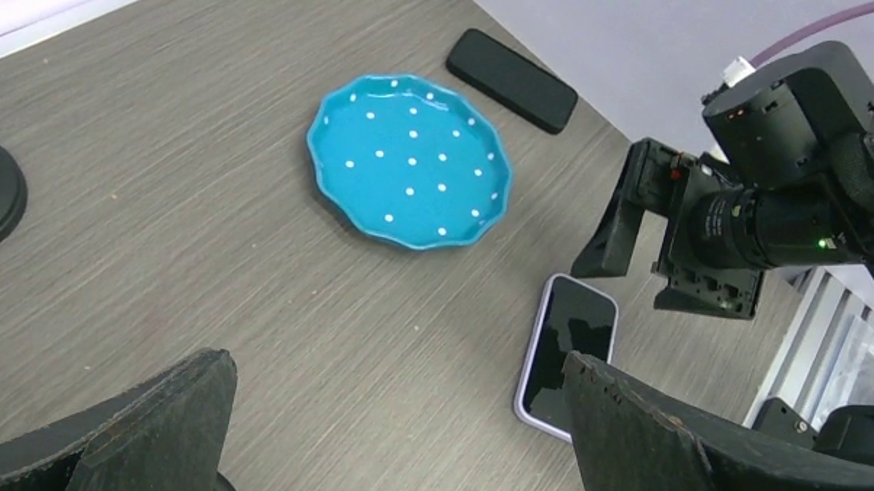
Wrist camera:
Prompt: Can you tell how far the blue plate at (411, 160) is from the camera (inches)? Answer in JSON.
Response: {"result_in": 21.5}

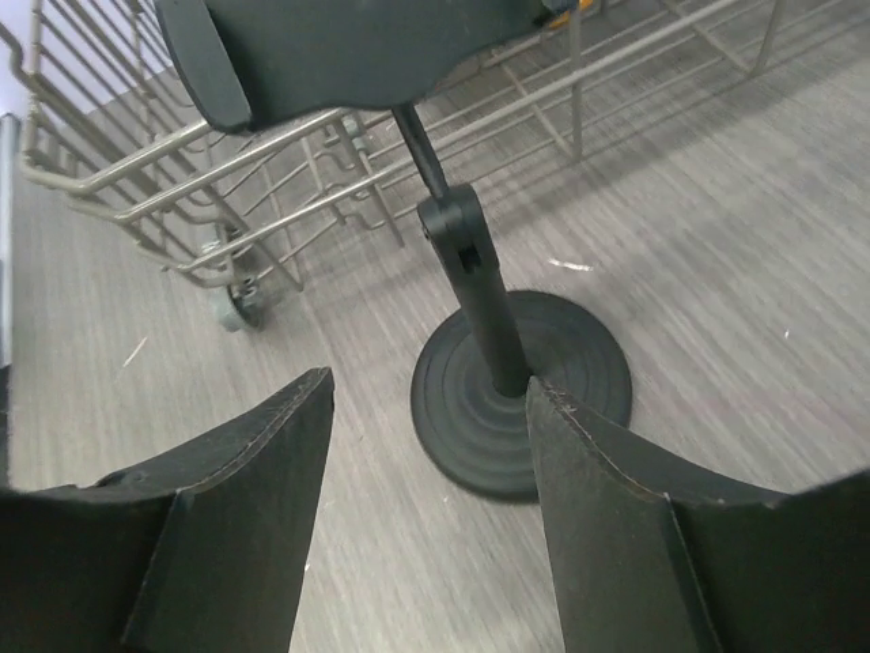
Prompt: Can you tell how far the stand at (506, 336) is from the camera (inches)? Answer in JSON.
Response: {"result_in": 8.2}

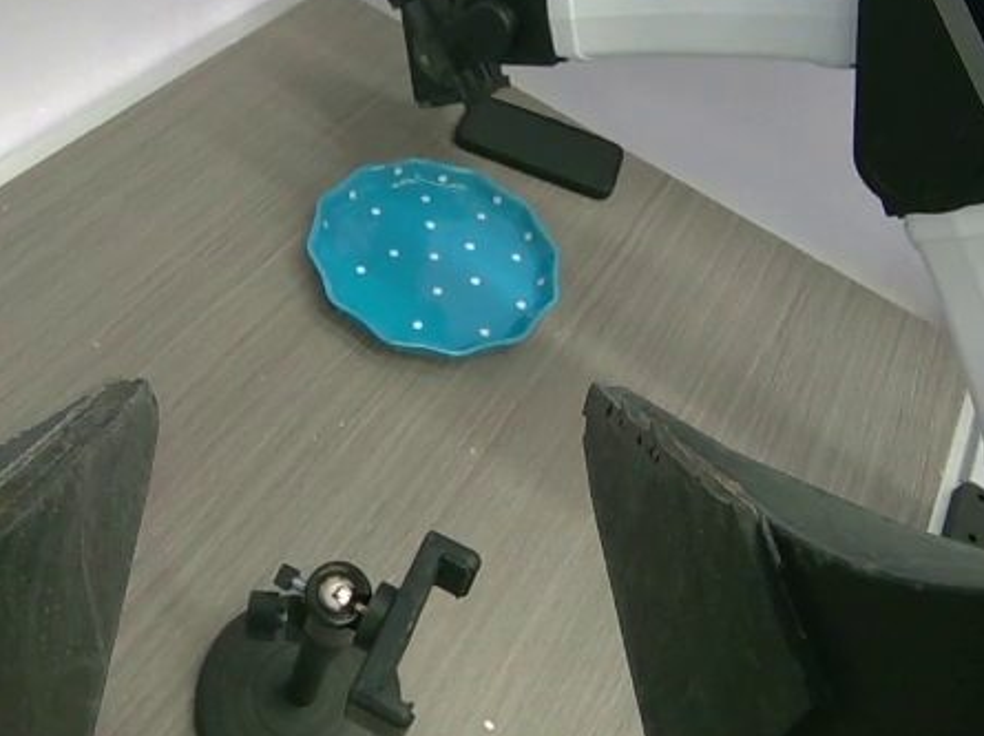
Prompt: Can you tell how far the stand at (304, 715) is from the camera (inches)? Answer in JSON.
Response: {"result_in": 17.9}

